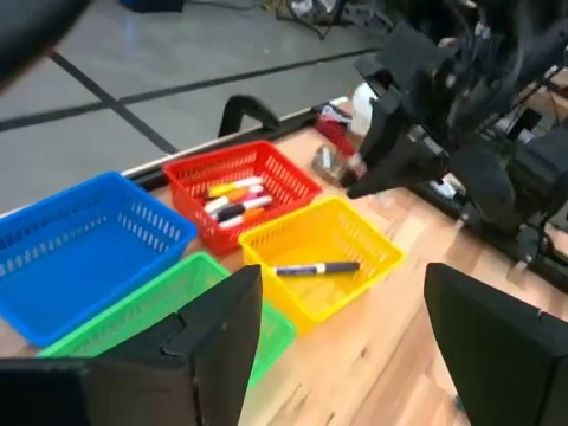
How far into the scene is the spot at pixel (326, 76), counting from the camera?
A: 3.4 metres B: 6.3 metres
A
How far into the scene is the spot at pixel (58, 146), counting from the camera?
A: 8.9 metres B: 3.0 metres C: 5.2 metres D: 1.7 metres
D
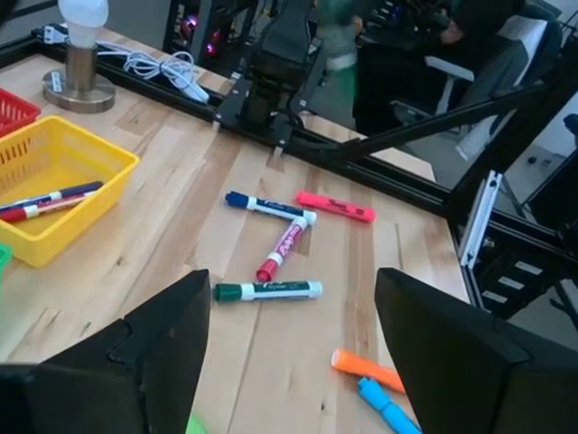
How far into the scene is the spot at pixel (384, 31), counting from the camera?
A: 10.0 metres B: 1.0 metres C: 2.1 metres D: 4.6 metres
C
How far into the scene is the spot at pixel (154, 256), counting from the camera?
0.4 metres.
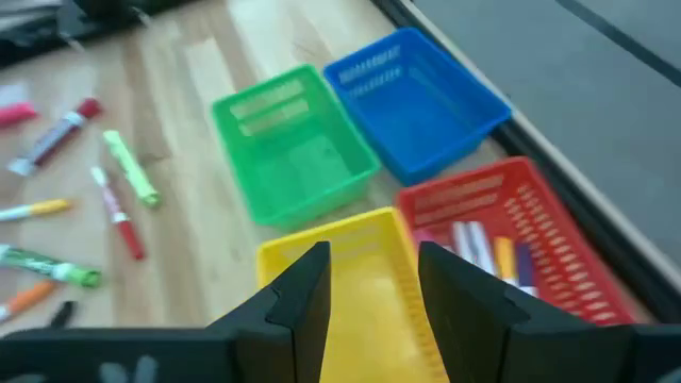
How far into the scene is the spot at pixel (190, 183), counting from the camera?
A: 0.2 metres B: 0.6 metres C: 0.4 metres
C
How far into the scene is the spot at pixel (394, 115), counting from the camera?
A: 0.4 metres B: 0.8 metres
A
